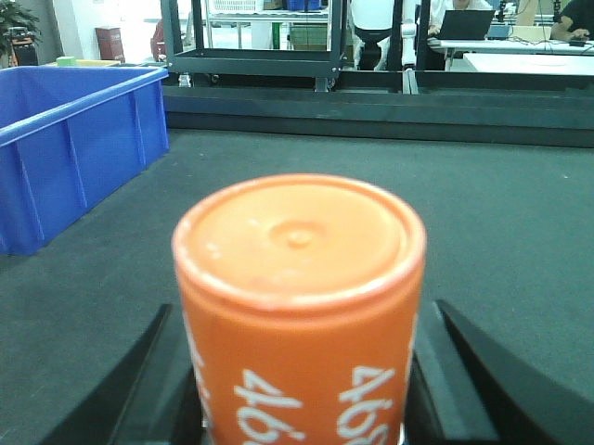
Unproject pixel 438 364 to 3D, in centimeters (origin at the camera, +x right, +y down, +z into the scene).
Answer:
(2.7, 3.0, 8.8)

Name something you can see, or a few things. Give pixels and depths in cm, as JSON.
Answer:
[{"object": "orange capacitor", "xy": [299, 279], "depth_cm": 7.2}]

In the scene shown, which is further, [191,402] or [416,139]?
[416,139]

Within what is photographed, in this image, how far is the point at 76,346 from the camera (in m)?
0.460

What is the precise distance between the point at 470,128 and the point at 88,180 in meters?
0.771

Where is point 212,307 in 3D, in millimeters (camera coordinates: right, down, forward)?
(-13, 16, 71)

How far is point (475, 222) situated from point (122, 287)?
500 mm

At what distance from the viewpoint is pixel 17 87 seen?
3.160 ft

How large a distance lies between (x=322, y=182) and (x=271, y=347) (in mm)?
40

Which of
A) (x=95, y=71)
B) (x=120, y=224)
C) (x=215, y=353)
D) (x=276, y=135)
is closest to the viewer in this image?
(x=215, y=353)

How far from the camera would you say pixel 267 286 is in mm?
70

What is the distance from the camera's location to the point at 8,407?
39.2cm

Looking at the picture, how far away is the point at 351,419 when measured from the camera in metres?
0.078

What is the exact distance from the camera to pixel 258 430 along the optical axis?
0.078 m

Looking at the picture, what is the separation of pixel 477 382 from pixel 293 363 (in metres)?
0.034

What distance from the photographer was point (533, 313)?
49.6 cm

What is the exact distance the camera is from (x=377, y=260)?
0.248 ft

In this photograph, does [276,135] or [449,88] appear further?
[449,88]
